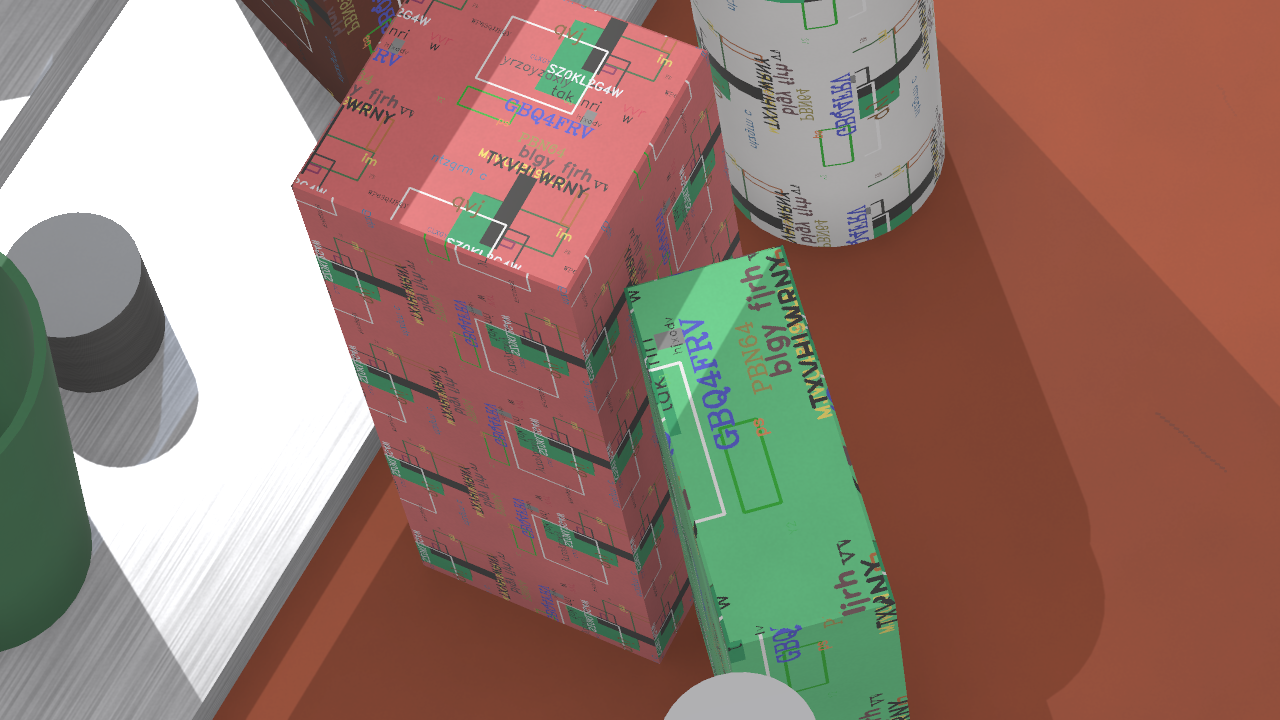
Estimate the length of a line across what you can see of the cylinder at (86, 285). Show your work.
Real size ≈ 4.9 cm
Opposite edges: (58, 215), (125, 382)
Size in pixels = √((125 - 58)² + (382 - 215)²) = 180 px
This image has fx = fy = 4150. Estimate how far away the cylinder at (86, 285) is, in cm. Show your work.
Distance = focal length × real size / size in pixels = 4150 × 4.9 / 180 = 113.0 cm
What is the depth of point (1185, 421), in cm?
111.5
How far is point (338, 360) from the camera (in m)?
1.139
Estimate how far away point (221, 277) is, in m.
1.156
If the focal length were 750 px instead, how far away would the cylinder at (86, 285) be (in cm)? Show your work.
Distance = focal length × real size / size in pixels = 750 × 4.9 / 180 = 20.4 cm
